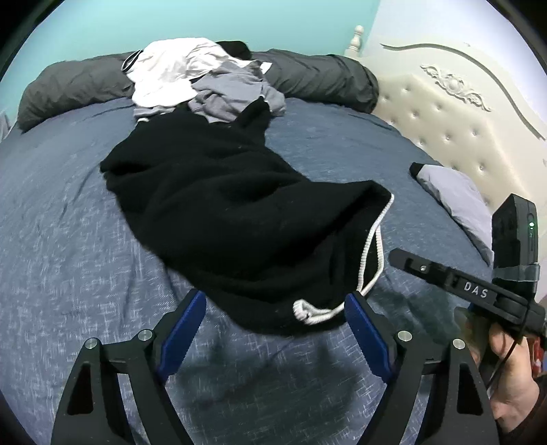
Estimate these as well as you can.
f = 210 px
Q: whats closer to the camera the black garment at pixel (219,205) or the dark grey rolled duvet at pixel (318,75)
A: the black garment
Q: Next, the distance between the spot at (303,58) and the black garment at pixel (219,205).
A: approx. 105.7 centimetres
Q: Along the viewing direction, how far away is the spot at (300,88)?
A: approx. 76.0 centimetres
